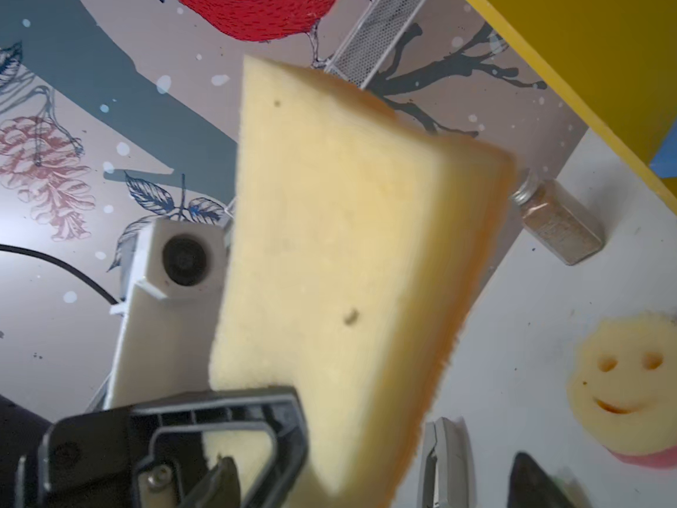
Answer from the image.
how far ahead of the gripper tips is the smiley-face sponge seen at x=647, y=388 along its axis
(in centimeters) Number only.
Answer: 14.2
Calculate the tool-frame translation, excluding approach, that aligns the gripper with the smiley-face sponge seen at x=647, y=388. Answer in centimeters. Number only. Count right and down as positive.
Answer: 19.5, 12.1
